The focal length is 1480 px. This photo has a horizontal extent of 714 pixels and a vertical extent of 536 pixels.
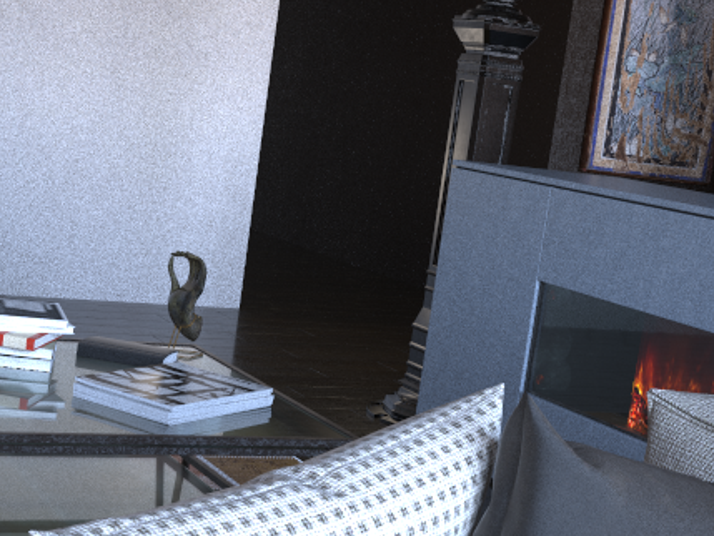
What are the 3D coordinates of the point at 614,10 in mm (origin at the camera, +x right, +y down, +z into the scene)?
(1204, -1209, 7050)

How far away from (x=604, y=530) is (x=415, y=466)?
0.49 feet

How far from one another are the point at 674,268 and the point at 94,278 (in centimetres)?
319

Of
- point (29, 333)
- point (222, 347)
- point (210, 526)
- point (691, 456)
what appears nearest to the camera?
point (210, 526)

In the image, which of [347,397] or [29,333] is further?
[347,397]

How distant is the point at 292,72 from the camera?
951 centimetres

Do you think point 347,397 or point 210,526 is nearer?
point 210,526

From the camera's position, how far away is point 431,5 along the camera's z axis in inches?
318

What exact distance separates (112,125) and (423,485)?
5027 millimetres

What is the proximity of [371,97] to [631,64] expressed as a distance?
1.88 m

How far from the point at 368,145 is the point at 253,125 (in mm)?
2328

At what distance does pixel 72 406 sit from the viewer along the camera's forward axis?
97.7 inches

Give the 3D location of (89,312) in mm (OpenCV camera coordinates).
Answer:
(-1064, 176, 5799)

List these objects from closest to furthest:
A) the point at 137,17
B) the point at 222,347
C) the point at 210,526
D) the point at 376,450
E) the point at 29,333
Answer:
the point at 210,526 < the point at 376,450 < the point at 29,333 < the point at 222,347 < the point at 137,17

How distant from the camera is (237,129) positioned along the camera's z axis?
6.28 m

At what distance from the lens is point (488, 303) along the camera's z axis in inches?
162

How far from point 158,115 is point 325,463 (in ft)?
16.7

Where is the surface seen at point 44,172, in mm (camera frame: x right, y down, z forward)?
(-1270, -389, 5908)

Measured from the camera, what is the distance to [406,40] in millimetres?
8282

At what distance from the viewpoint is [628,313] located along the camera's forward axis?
3.63 m

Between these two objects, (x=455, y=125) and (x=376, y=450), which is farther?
(x=455, y=125)

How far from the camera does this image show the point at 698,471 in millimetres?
1926

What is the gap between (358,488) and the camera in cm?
112
